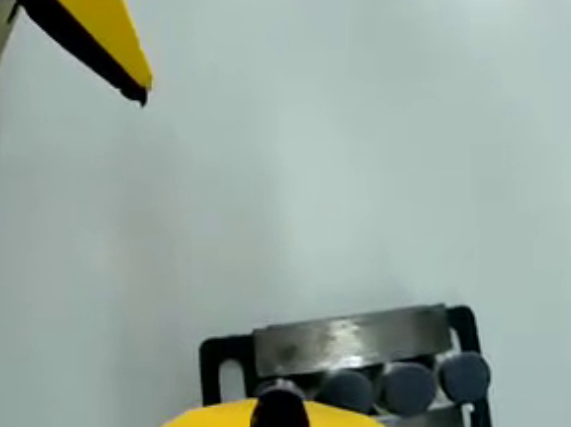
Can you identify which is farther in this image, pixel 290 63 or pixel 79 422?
pixel 290 63

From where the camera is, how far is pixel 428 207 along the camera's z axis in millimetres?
222

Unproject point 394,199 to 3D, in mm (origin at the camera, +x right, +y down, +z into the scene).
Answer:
(60, -7, 224)

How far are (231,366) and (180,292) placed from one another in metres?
0.05

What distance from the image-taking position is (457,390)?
0.412ft

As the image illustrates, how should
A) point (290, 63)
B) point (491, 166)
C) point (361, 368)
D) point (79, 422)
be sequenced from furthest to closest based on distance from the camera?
point (290, 63) > point (491, 166) > point (79, 422) > point (361, 368)

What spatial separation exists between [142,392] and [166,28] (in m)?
0.25

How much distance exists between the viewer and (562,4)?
1.000 feet

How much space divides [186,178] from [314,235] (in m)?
0.08

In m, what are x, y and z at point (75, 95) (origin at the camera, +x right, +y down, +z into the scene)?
(-0.148, -0.083, 0.260)

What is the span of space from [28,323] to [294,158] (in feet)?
0.59

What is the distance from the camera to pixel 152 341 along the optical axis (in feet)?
0.64

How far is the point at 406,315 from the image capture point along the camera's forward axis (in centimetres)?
15.8

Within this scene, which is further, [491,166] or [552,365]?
[491,166]

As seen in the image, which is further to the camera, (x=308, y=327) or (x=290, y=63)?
(x=290, y=63)

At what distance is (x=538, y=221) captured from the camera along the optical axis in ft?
0.71

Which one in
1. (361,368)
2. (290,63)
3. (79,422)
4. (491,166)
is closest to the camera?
(361,368)

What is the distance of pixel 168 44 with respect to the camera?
0.906ft

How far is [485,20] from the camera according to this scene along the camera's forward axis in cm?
28.7

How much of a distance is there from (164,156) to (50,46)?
166 mm

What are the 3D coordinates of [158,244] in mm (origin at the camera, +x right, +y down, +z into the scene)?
(-68, 17, 215)

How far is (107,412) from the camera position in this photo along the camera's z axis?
0.18 meters

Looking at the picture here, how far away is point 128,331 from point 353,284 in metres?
0.12
